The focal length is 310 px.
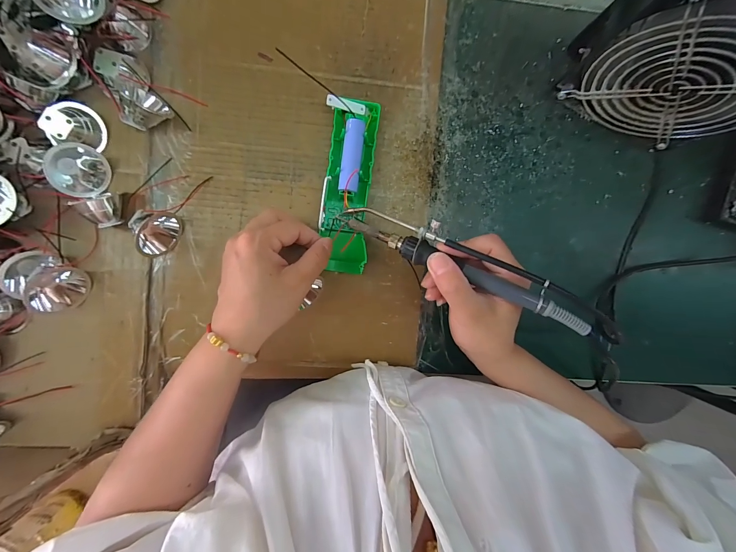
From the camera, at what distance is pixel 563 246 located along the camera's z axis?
0.33 m

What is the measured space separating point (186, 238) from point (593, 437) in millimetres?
369

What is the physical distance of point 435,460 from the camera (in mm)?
193

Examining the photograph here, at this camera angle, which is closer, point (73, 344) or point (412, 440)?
point (412, 440)

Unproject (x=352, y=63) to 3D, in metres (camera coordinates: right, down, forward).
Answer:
(-0.015, -0.203, 0.295)

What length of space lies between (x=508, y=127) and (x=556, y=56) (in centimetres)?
7.9

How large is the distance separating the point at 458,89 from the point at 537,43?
8.9 cm

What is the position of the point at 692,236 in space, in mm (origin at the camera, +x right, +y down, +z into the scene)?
(347, -42, 331)

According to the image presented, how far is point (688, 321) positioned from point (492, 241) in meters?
0.38

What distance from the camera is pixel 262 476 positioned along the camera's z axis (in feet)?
0.62

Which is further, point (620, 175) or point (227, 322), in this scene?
point (620, 175)

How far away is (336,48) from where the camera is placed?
293 millimetres

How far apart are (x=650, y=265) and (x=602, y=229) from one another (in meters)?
0.06

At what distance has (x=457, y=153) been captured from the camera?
1.041 ft

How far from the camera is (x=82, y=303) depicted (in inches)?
10.91

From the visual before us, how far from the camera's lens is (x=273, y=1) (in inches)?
11.21

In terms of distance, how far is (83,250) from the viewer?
0.28 meters

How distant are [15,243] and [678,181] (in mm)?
628

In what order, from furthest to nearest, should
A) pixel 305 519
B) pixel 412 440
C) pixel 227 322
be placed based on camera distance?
pixel 227 322 > pixel 412 440 > pixel 305 519

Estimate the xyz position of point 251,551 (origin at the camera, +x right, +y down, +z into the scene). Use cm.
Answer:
(-5.7, 13.5, 15.2)

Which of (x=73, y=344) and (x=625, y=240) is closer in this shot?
(x=73, y=344)

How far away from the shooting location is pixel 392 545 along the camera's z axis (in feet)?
0.50

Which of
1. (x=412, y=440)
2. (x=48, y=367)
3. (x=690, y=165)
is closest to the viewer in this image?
(x=412, y=440)
